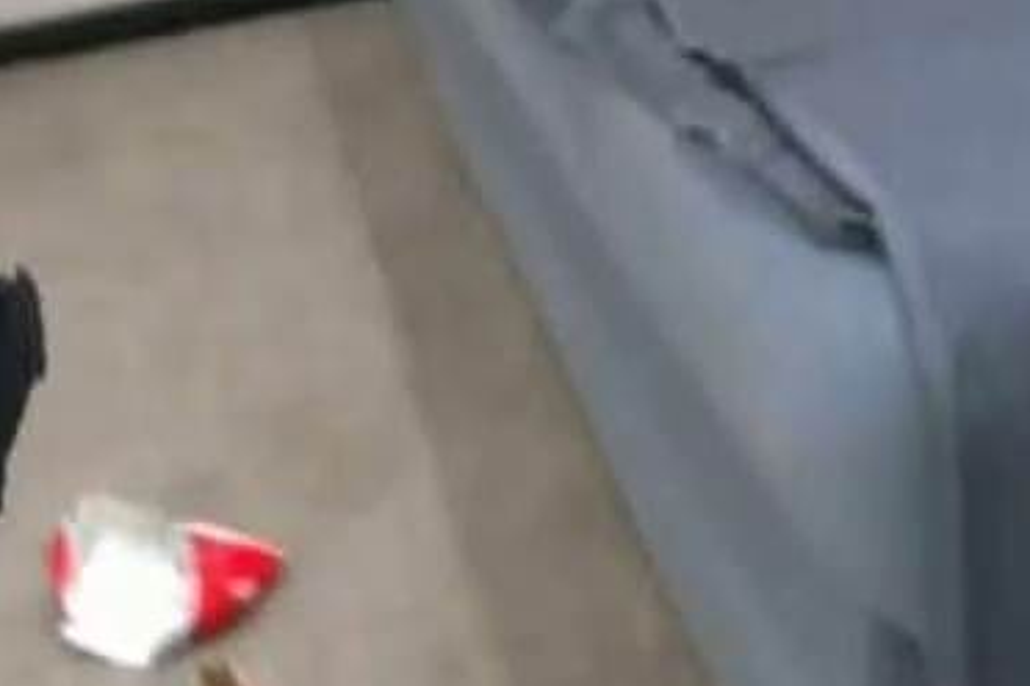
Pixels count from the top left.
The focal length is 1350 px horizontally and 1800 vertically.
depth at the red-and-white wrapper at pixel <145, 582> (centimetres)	92.8
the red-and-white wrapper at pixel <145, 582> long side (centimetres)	14.1
